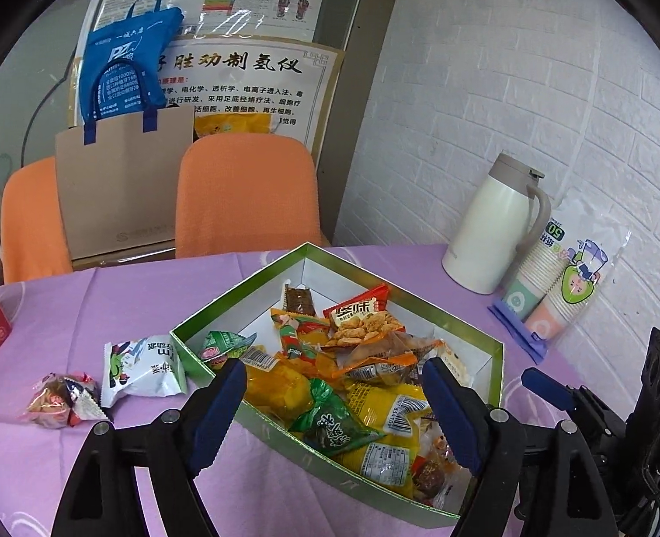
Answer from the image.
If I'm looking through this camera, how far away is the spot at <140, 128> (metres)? around 0.487 metres
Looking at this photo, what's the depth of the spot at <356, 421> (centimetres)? around 15.8 centimetres
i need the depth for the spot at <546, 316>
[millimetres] around 329 millimetres
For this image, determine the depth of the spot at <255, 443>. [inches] around 7.6 inches
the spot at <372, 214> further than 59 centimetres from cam yes
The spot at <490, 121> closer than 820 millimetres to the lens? yes
